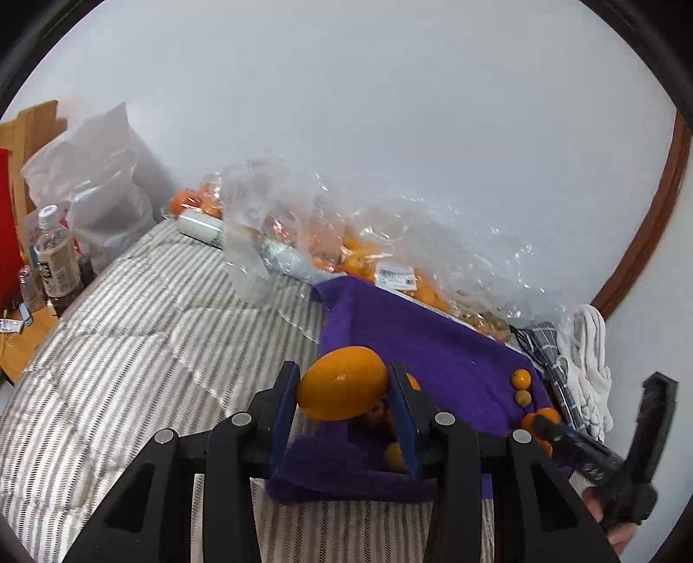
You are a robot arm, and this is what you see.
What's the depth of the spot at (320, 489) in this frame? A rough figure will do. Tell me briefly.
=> Roughly 12 centimeters.
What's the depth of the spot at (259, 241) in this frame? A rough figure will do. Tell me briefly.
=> Roughly 27 centimeters.
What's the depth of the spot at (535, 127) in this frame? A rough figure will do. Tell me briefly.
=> Roughly 28 centimeters.
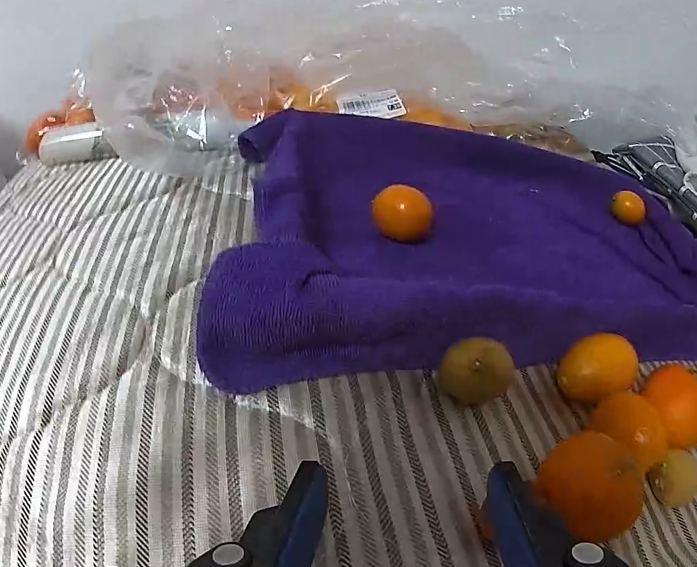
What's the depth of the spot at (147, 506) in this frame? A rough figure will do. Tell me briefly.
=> Roughly 11 centimeters.
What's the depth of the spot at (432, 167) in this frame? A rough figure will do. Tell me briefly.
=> Roughly 31 centimeters.
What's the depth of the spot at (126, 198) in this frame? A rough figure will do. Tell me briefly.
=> Roughly 25 centimeters.
